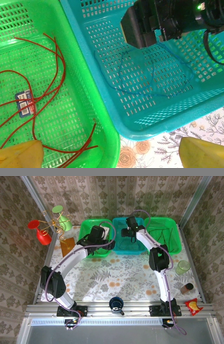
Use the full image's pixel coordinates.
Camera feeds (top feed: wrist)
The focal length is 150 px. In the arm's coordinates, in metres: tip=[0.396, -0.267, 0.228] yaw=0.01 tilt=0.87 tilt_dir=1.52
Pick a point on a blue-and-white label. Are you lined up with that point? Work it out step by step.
Blue-and-white label: at (24, 104)
Going straight down, the gripper lands at: (104, 151)
Gap right in the image ≈ -0.161 m
Gap up in the image ≈ 0.095 m
Image right, in the arm's axes = (cos(yaw), sin(yaw)) = (cos(0.01), sin(0.01)) = (1.000, 0.010)
Image up, in the arm's axes = (-sin(yaw), cos(yaw)) = (-0.010, 1.000)
Move = gap right × image right + gap up × image up = -0.161 × (1.000, 0.010) + 0.095 × (-0.010, 1.000) = (-0.162, 0.093) m
Target = tip + move = (0.396, -0.267) + (-0.162, 0.093) = (0.234, -0.174) m
Length of the move = √((-0.162)² + 0.093²) = 0.187 m
Lined up (within 0.02 m)? 0.187 ≥ 0.02, so no
